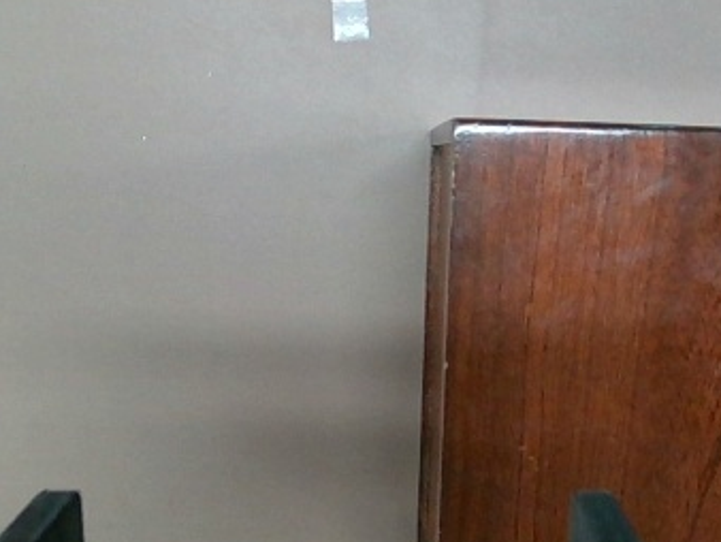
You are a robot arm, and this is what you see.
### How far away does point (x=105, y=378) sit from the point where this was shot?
Approx. 60.5 centimeters

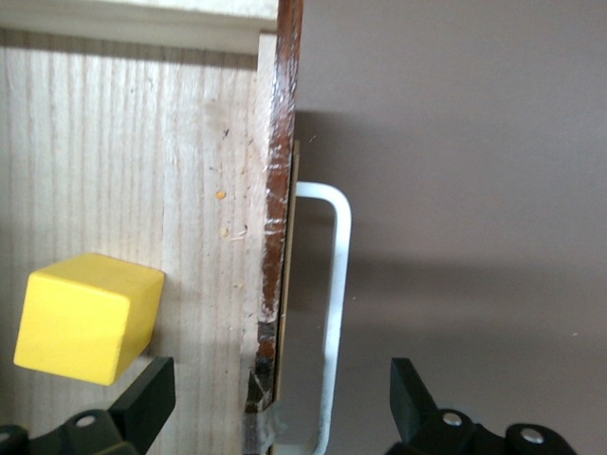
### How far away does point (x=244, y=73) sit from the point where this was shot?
Approx. 20.7 centimeters

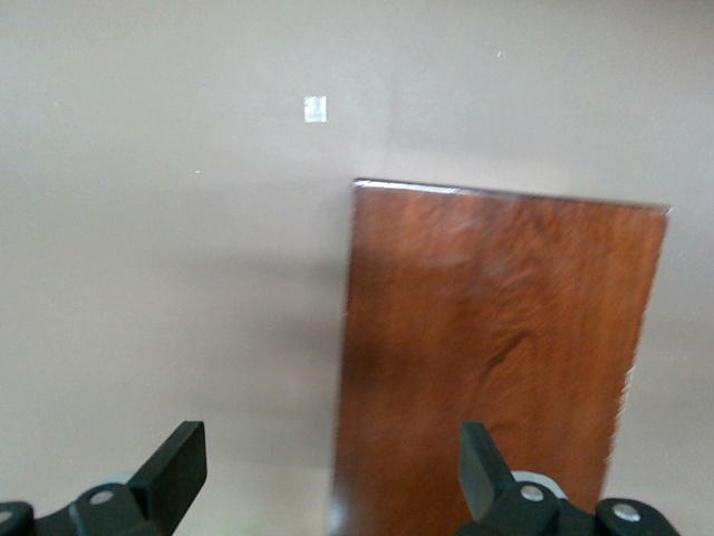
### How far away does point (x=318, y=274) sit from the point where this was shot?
Approx. 57.0 centimeters

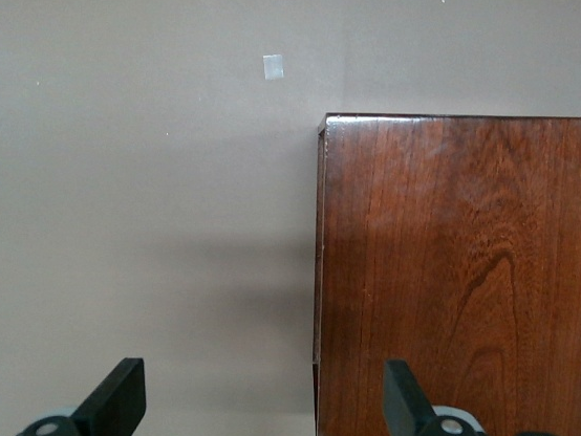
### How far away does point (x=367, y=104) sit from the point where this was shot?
Approx. 53.3 centimeters

